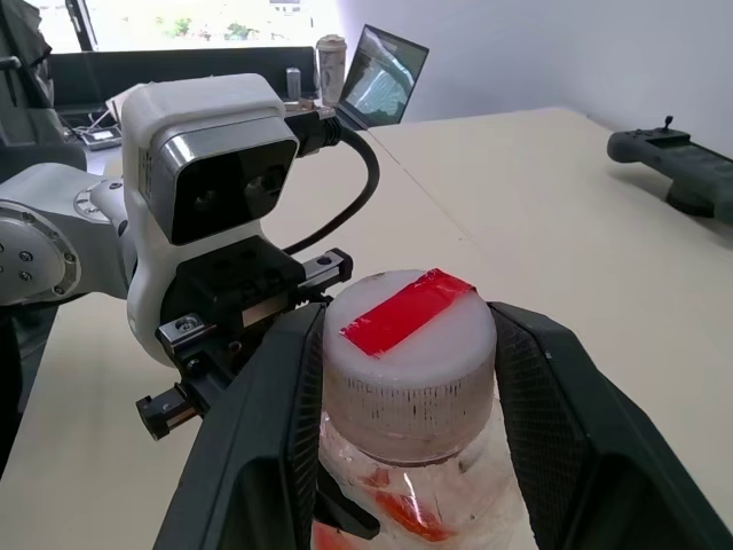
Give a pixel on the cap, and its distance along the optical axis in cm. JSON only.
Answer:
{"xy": [409, 327], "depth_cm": 9.4}

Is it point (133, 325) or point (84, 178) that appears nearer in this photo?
point (133, 325)

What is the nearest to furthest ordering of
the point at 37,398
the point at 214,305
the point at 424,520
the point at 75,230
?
the point at 424,520 < the point at 214,305 < the point at 75,230 < the point at 37,398

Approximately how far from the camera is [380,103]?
102.2cm

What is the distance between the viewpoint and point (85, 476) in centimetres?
26.5

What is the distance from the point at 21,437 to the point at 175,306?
7.95 inches

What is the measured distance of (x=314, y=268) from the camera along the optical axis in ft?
0.60

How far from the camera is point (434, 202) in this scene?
54.1 cm

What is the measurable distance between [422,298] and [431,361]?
0.71 inches

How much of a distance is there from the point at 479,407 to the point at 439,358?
16 mm

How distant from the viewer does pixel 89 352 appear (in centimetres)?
34.3

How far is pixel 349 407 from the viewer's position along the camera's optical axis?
0.09m

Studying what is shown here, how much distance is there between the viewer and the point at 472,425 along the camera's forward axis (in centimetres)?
9.5

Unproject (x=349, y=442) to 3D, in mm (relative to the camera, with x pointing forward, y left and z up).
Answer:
(99, 3, -37)

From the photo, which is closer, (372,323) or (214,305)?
(372,323)

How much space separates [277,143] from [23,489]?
26.5 centimetres

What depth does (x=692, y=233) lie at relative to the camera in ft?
1.61

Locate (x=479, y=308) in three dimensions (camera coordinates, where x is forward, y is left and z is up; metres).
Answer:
(0.098, -0.025, -0.007)
